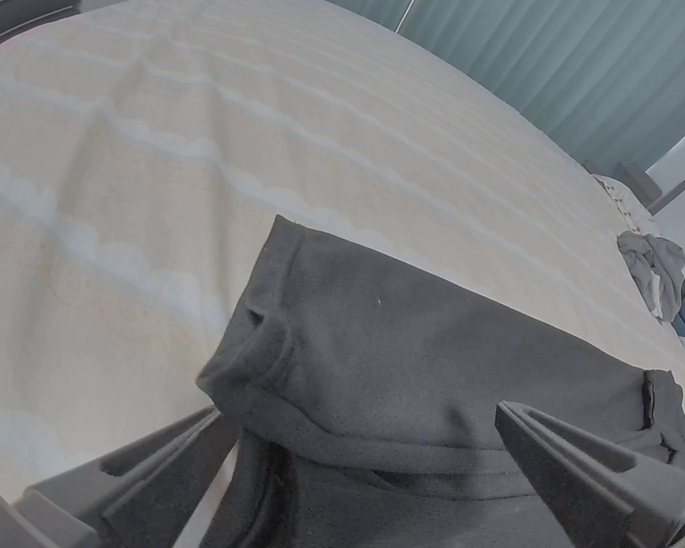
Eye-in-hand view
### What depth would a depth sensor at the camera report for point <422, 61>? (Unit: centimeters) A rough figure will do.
63

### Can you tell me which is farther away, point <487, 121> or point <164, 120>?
point <487, 121>

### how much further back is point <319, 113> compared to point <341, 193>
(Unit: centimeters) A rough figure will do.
5

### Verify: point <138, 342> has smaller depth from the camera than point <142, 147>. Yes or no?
yes

